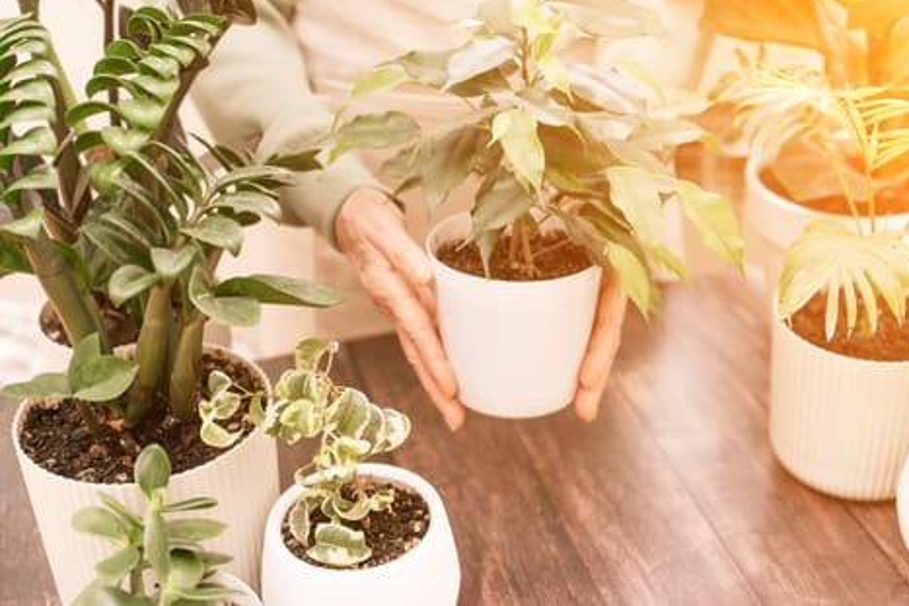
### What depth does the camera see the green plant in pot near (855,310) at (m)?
1.23 m

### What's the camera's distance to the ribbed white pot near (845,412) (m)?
1.28 m

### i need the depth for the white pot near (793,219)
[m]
1.44 m

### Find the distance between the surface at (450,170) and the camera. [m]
1.18 m

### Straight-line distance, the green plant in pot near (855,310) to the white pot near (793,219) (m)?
0.22 m

